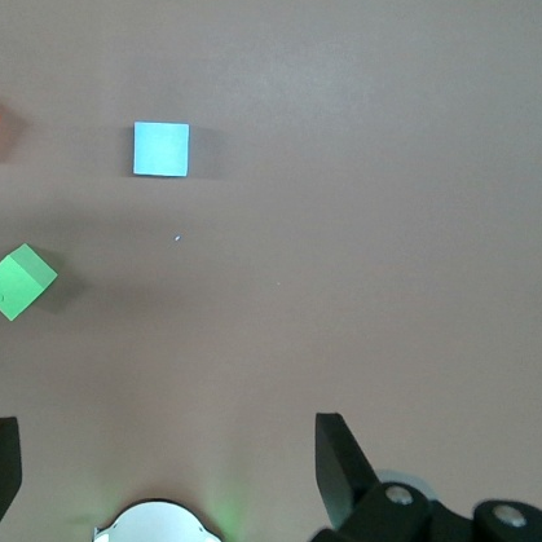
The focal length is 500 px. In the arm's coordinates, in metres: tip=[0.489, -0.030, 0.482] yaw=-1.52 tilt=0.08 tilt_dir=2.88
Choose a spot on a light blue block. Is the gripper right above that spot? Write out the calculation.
Light blue block: at (162, 142)
Where the gripper would land: (197, 215)
Error right in the picture ≈ -0.037 m
Error up in the picture ≈ 0.092 m
Picture right, in the arm's axes = (cos(yaw), sin(yaw)) = (cos(-1.52), sin(-1.52)) = (0.051, -0.999)
Picture up, in the arm's axes = (-sin(yaw), cos(yaw)) = (0.999, 0.051)
Move = error right × picture right + error up × picture up = -0.037 × (0.051, -0.999) + 0.092 × (0.999, 0.051) = (0.090, 0.042) m
New position = tip + move = (0.489, -0.030) + (0.090, 0.042) = (0.579, 0.012) m
Distance to move = √(0.090² + 0.042²) = 0.099 m
Lined up (within 0.02 m)? 0.099 ≥ 0.02, so no
